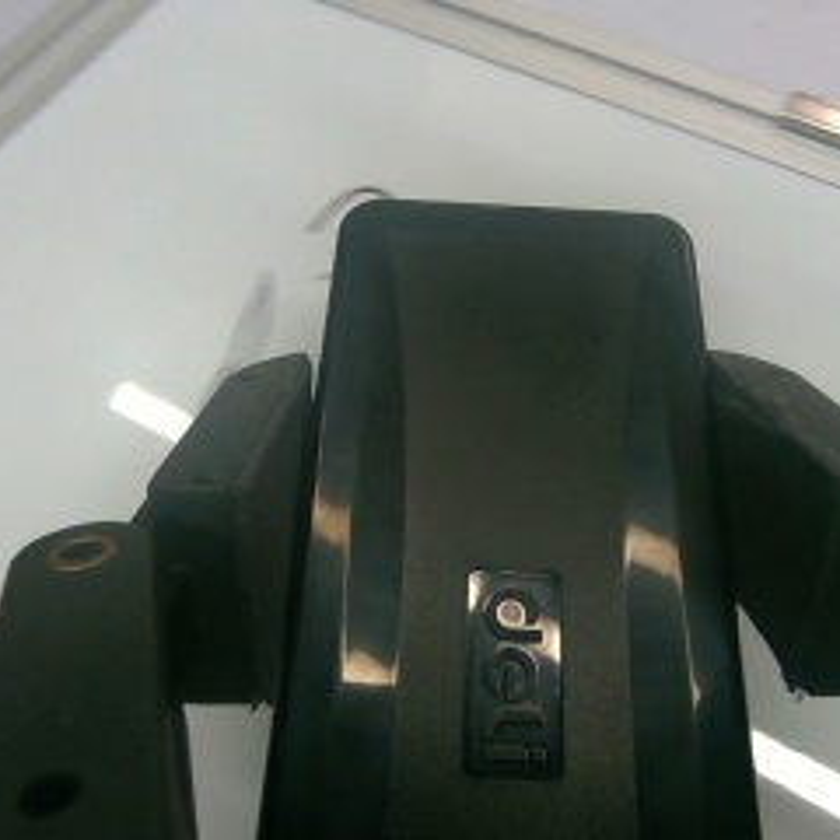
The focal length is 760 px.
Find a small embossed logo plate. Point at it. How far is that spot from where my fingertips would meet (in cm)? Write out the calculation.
Where the fingertips would meet: pixel (510, 464), depth: about 11.2 cm
Small embossed logo plate: pixel (516, 680), depth: about 7.3 cm
Ahead = object depth - fingertip depth = 7.3 - 11.2 = -3.9 cm
Right of the fingertips: about -0.2 cm
Down from the fingertips: about 1.9 cm
Total distance = sqrt(ahead^2 + right^2 + down^2) = sqrt((-3.9)^2 + (-0.2)^2 + 1.9^2) = 4.3 cm
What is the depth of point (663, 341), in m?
0.09
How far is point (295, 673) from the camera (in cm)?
7.6
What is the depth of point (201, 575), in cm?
6.8
